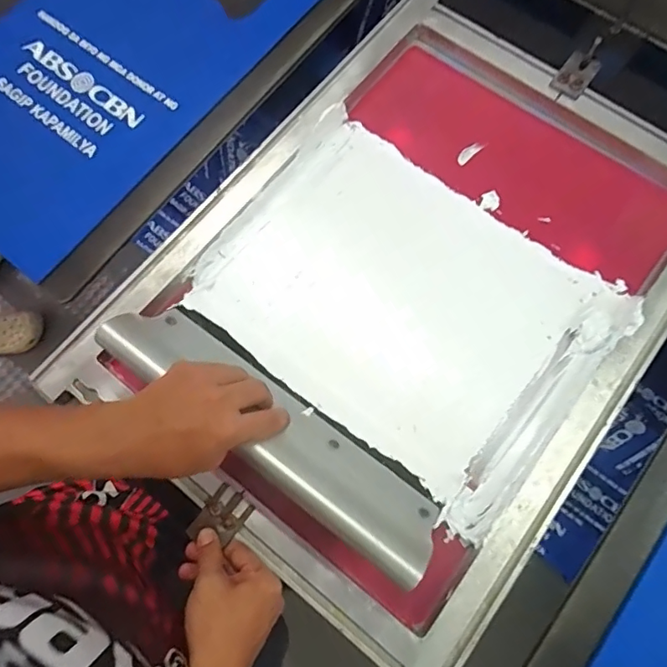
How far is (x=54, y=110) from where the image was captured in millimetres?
655

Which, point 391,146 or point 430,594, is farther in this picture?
point 391,146

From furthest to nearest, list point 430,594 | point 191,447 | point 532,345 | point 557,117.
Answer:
point 557,117, point 532,345, point 430,594, point 191,447

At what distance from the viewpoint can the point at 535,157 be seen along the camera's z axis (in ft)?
1.972

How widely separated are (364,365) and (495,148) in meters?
0.311

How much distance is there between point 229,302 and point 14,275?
4.064 feet

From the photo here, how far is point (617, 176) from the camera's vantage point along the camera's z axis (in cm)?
58.9

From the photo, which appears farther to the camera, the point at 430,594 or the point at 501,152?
the point at 501,152

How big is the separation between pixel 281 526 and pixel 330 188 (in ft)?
1.237

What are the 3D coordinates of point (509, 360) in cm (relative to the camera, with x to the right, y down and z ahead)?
(19.1, 2.9, 54.3)

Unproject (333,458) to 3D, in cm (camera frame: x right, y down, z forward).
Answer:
(0.0, 11.3, 45.4)

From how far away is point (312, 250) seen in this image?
573mm

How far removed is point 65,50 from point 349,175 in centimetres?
43.4

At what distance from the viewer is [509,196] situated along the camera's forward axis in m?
0.592

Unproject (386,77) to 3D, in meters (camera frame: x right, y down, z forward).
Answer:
(0.069, -0.330, 0.646)

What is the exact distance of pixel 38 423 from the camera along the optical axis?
0.343 metres

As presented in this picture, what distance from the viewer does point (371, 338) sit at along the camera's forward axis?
0.564 m

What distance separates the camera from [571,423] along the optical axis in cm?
49.1

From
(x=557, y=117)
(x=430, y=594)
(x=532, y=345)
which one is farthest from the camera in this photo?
(x=557, y=117)

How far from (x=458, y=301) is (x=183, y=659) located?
0.424 m

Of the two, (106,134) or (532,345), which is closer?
(532,345)

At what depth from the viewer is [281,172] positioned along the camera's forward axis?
588mm

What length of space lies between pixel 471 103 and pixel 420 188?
13.8 centimetres
